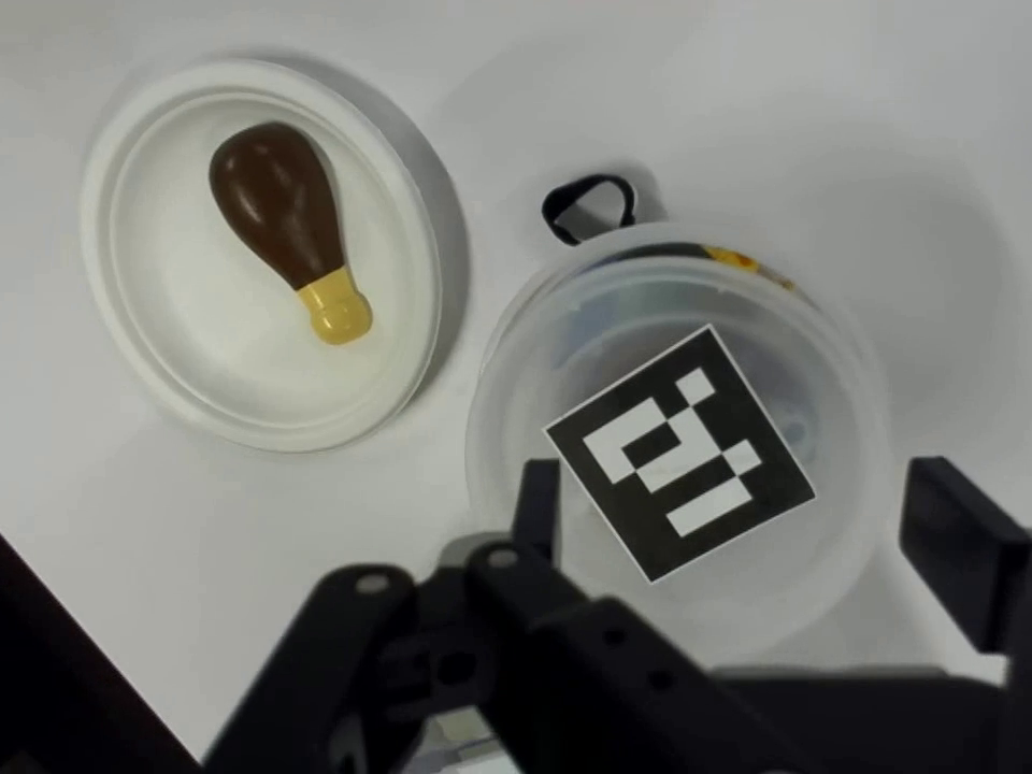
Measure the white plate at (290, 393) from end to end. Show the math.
True size ≈ 15.0 cm
Edges: (192, 66), (330, 445)
Size in the image = sqrt((330 - 192)^2 + (445 - 66)^2) = 403 px
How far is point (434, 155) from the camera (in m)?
0.293
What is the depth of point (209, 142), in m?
0.305
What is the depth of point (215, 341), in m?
0.333
